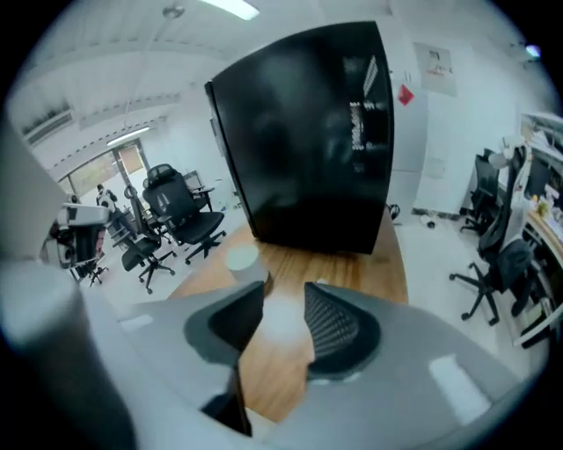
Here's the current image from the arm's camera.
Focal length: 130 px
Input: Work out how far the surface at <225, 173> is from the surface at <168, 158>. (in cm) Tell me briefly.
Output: approx 269.8cm
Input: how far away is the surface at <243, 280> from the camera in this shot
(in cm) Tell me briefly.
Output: I'd say 27.7cm.
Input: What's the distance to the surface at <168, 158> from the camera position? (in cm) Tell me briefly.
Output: About 334.0cm from the camera.
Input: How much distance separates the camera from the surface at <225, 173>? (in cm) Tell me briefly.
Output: 284.6cm or so.
